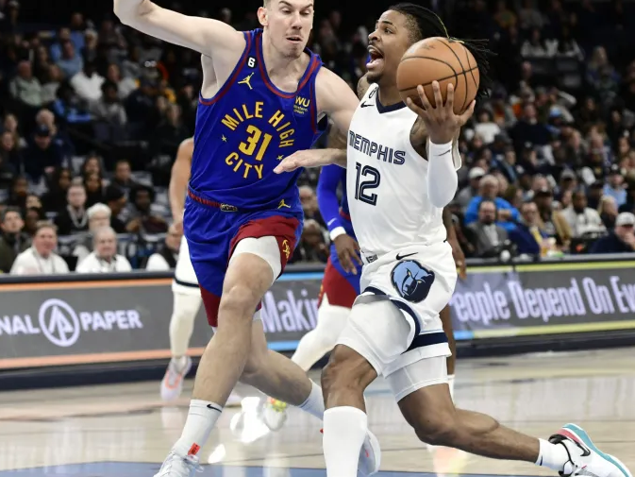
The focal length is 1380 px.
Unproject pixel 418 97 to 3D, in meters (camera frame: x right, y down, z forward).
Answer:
(0.39, -0.55, 5.40)

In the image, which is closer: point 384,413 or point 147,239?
point 384,413

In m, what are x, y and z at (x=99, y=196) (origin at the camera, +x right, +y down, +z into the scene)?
(-2.54, -0.48, 16.11)

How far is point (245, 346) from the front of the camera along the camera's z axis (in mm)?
6224

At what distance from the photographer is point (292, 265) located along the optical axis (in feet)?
45.3

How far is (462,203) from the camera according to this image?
60.7ft

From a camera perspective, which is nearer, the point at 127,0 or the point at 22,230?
the point at 127,0

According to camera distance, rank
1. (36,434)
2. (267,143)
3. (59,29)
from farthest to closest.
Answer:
(59,29) → (36,434) → (267,143)

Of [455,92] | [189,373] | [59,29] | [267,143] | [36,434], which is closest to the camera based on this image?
[455,92]

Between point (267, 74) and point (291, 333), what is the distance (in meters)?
7.20

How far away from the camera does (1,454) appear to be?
27.1 feet

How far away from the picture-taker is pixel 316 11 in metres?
24.5

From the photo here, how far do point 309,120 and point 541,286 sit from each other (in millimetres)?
9223

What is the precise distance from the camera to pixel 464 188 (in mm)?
18848

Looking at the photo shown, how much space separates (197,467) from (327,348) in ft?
11.8

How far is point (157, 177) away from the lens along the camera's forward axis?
1833cm

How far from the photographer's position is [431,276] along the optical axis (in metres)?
5.82

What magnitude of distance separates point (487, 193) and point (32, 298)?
657cm

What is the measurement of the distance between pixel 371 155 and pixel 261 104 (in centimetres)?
82

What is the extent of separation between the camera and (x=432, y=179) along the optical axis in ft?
18.1

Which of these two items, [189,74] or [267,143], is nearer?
[267,143]

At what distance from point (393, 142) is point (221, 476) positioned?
2.30 metres

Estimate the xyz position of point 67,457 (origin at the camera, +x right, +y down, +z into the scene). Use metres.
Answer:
(-1.46, 1.28, 8.08)
